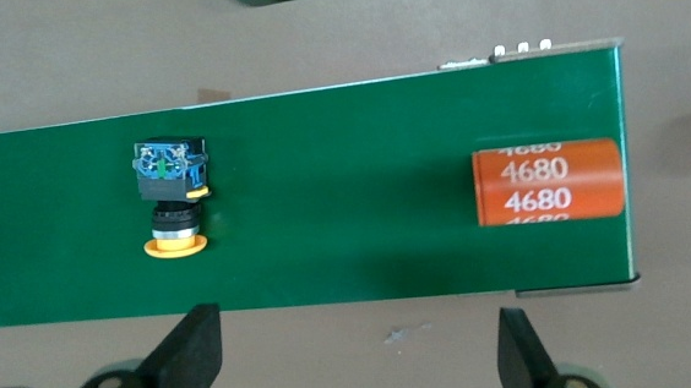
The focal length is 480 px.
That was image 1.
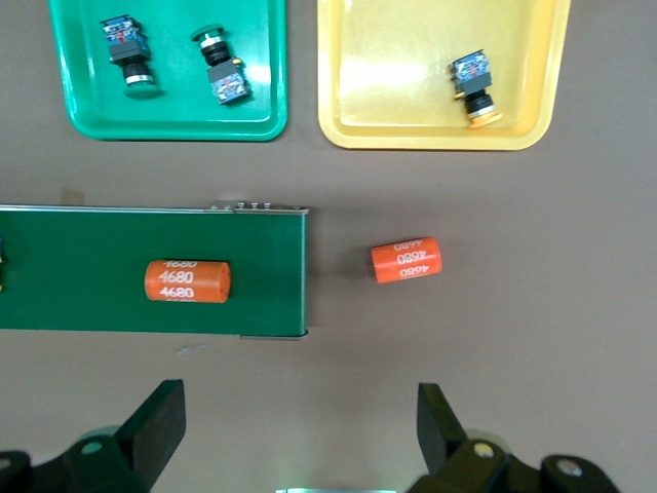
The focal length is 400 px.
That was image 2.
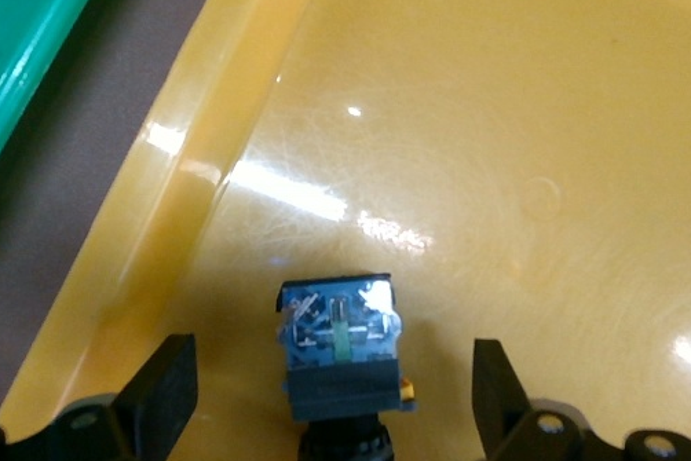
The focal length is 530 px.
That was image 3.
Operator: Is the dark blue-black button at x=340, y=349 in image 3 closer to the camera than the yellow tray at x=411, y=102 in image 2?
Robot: Yes.
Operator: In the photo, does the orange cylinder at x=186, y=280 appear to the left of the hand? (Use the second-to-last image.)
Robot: Yes.
